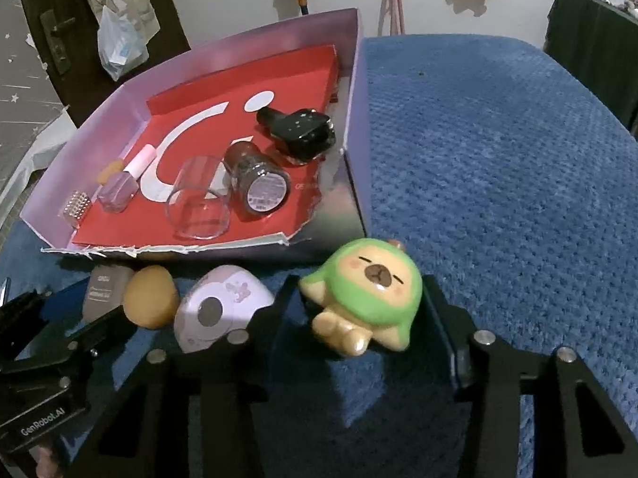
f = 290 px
Query: Give your best guess for how wide the green-hooded bear figurine is.
Result: about 1.6 in
Query: What's the distance between the black bottle at pixel column 297, row 131 and the dark jar at pixel column 258, row 178?
Result: about 1.8 in
Query: Depth of the dark jar from the viewer?
Result: about 5.8 in
